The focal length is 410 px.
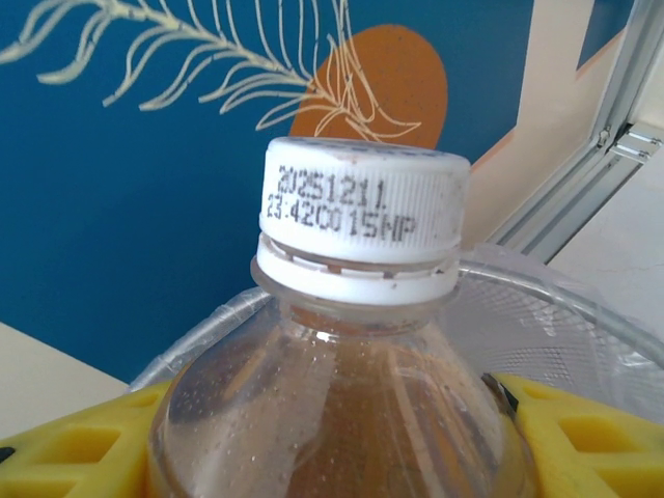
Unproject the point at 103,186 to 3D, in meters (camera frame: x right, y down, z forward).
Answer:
(-0.103, -0.028, 0.183)

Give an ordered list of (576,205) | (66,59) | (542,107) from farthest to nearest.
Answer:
(576,205) > (542,107) > (66,59)

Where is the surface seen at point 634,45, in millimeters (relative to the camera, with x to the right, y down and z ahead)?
(364, -245, 487)

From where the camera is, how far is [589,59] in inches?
17.87

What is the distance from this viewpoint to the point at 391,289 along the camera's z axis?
6.5 cm

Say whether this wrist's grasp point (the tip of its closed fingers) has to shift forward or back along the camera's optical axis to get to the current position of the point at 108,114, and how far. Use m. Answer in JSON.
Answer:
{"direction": "forward", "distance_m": 0.075}

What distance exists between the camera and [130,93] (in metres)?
0.17

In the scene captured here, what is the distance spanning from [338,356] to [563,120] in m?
0.55

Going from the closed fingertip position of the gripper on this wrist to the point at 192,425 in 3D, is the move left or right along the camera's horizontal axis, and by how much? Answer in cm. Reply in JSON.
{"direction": "left", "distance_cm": 2.4}

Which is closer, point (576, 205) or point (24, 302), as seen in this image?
point (24, 302)

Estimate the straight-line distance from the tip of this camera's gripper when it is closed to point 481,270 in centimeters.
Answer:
9.5

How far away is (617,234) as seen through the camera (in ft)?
1.52

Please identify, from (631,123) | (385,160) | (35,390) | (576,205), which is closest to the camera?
(385,160)

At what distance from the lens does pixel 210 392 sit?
68 mm

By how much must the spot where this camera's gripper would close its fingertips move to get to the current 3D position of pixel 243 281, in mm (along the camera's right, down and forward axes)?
(-62, -13, 182)

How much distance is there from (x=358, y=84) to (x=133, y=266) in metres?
0.17

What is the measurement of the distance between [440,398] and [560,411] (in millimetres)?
24

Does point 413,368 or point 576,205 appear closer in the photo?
point 413,368

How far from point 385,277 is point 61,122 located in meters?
0.16

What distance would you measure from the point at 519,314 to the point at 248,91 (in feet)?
0.53

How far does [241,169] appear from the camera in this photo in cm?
22.6

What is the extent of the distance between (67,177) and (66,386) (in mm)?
129

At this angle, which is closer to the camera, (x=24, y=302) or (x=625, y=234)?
(x=24, y=302)

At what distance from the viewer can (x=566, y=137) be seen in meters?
0.54

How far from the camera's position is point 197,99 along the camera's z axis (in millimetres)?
189

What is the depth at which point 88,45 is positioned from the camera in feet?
0.50

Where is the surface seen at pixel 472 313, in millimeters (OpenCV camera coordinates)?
(60, 28, 176)
